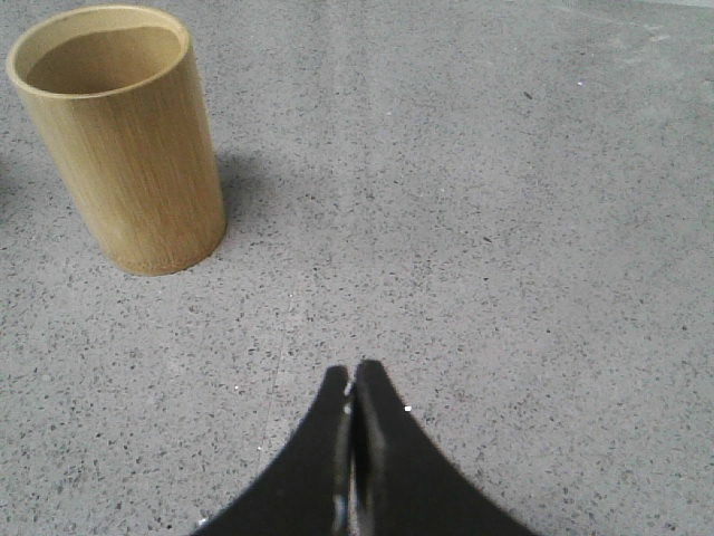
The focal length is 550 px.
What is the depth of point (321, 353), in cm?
30.7
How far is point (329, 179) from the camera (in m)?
0.396
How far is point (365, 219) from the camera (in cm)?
37.3
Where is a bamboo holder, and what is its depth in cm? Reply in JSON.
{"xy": [105, 75], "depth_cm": 30.2}
